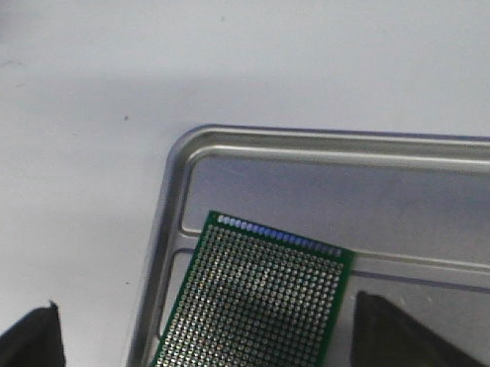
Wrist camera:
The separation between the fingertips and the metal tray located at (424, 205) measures 4.6 in.
